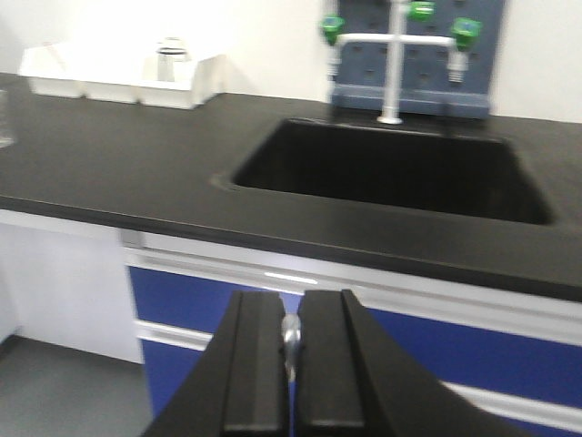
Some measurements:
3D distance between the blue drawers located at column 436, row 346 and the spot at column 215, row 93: 91.8 centimetres
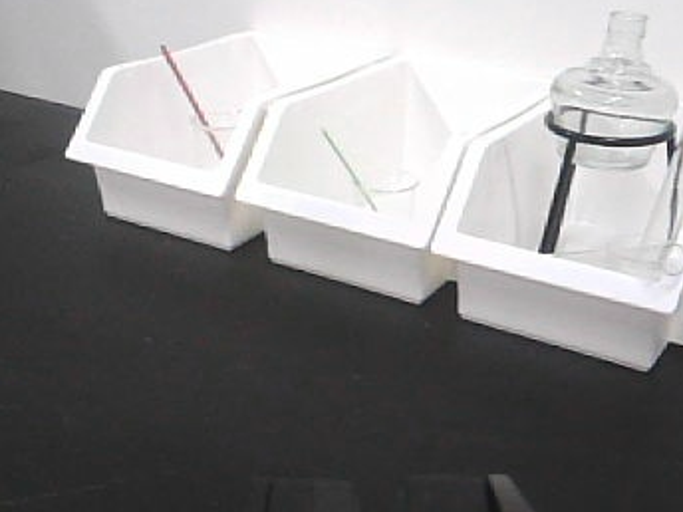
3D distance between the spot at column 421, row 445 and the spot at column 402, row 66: 39.8 centimetres
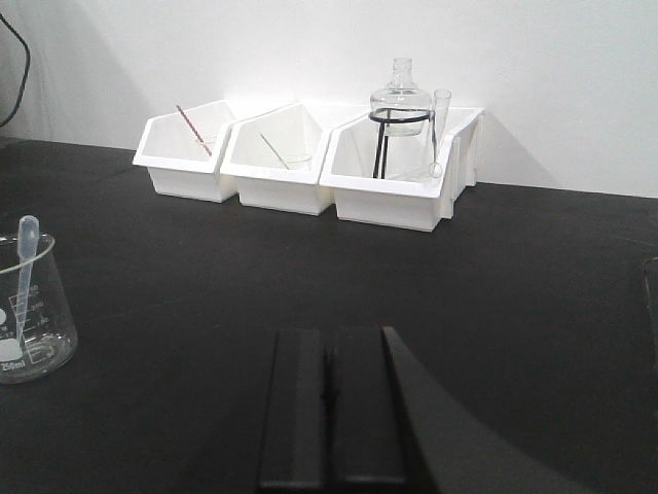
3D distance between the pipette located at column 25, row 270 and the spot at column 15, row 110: 95.2 centimetres
